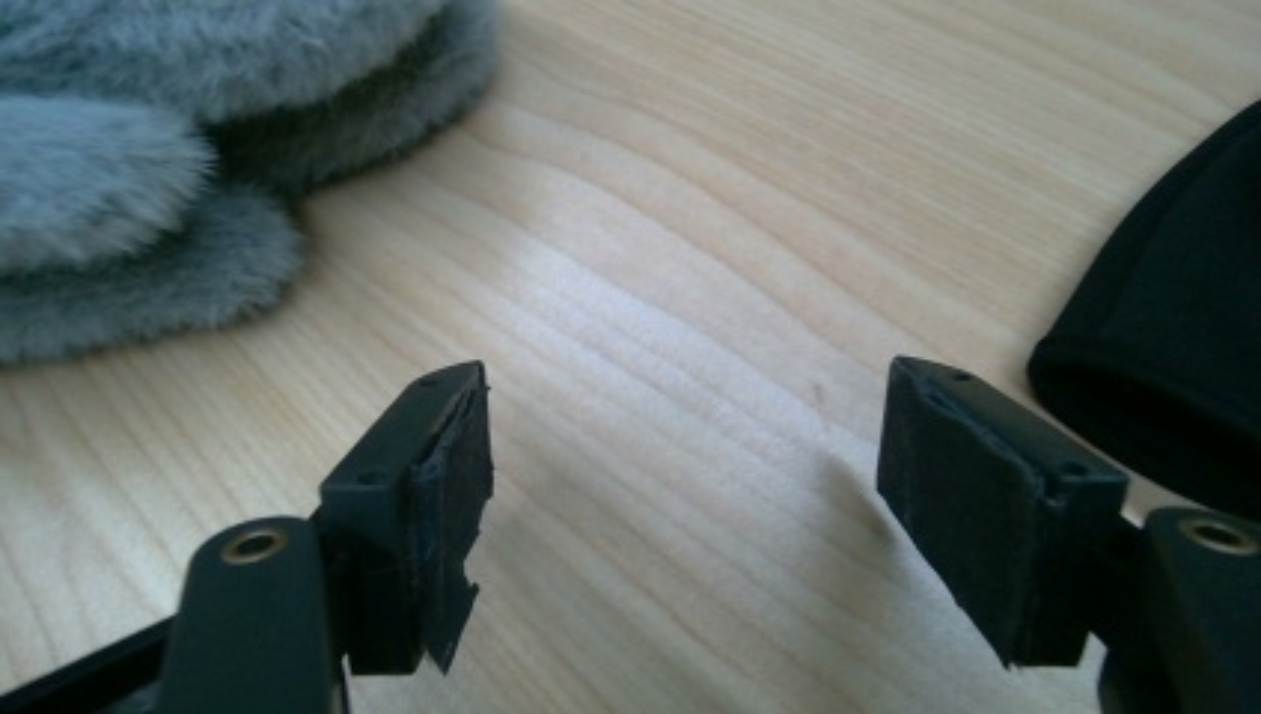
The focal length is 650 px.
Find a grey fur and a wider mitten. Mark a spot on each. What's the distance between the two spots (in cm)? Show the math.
Grey fur: pixel (102, 162), depth ≈ 10.6 cm
Wider mitten: pixel (1143, 364), depth ≈ 10.4 cm
Gap across the image ≈ 17.4 cm
Depth gap = 10.6 − 10.4 = 0.2 cm
Distance = √(gap across the image² + depth gap²) = √(17.4² + 0.2²) = 17.4 cm
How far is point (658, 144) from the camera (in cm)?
15.4
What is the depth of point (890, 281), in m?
0.134
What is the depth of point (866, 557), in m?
0.107
